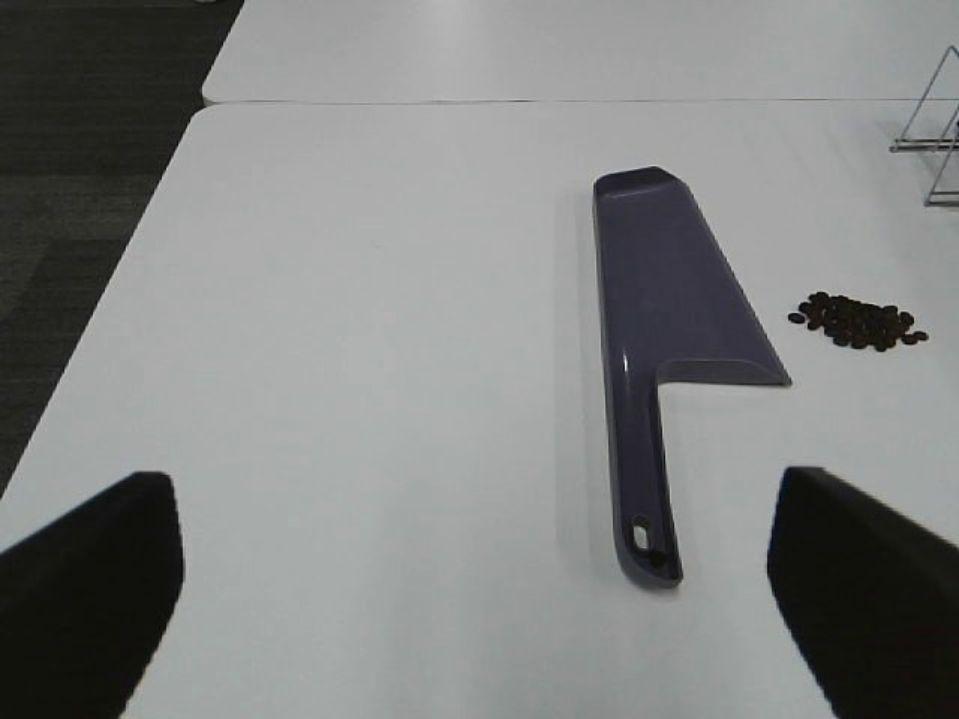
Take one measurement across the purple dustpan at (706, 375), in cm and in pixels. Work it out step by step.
Real span ~ 11.5 cm
Edge pixels: (603, 380), (787, 372)
Apparent span = sqrt((787 - 603)**2 + (380 - 372)**2) = 184 px
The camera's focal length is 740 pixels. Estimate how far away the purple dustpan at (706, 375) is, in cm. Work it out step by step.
Distance from the camera = focal length * real span / apparent span = 740 * 11.5 / 184 = 46.2 cm
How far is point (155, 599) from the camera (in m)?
0.111
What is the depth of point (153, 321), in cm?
49.6
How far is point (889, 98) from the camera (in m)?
0.661
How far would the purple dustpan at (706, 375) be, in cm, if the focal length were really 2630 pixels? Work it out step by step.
Distance from the camera = focal length * real span / apparent span = 2630 * 11.5 / 184 = 164.4 cm
